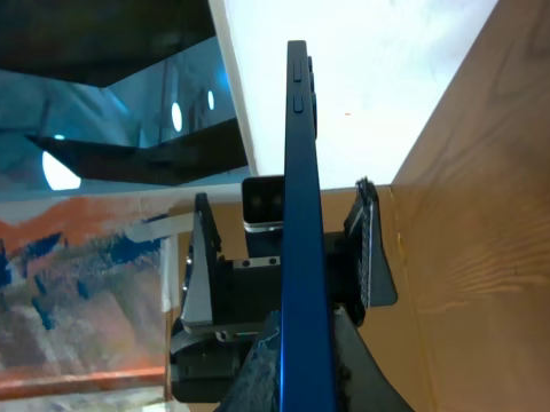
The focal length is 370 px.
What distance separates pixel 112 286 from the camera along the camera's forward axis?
0.886m

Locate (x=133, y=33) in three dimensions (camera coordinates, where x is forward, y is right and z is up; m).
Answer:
(0.554, -0.207, 0.253)

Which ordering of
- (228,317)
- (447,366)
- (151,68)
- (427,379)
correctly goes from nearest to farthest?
1. (228,317)
2. (151,68)
3. (447,366)
4. (427,379)

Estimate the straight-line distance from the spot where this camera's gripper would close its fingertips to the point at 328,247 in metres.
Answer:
0.179

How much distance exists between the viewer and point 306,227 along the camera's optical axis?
0.089 metres

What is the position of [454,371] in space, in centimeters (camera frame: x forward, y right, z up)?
(67.9, 33.8, -31.2)

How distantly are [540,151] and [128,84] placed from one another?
0.622 m

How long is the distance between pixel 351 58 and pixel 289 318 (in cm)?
55.2

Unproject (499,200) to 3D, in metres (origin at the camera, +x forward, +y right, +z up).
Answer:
(0.495, 0.310, 0.007)

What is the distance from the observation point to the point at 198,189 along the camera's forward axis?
990mm

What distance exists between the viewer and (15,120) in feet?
2.421

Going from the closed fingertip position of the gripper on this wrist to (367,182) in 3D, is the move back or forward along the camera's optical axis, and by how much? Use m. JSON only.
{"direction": "forward", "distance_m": 0.111}

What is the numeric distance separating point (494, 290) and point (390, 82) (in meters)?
0.362

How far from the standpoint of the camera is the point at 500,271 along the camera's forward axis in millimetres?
505

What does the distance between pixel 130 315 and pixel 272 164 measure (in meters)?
0.476

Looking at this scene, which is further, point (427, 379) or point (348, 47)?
point (427, 379)

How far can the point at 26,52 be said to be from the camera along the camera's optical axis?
0.583 metres

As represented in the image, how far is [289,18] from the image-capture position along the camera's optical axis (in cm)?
48.4

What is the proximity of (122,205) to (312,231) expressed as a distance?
95.3 centimetres

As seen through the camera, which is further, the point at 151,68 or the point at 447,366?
the point at 447,366

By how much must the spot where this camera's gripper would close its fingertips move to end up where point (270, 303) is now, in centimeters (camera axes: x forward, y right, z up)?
(14.9, -0.7, -2.9)

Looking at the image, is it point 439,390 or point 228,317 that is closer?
point 228,317

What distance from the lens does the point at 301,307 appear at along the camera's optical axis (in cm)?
7.3

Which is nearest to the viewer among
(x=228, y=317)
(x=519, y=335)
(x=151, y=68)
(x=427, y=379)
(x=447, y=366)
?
(x=228, y=317)

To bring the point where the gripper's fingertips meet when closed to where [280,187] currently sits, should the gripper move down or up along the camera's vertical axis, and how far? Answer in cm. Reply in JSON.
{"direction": "up", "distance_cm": 5.0}

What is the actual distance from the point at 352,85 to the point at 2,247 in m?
0.874

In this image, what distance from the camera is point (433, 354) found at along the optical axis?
0.777 meters
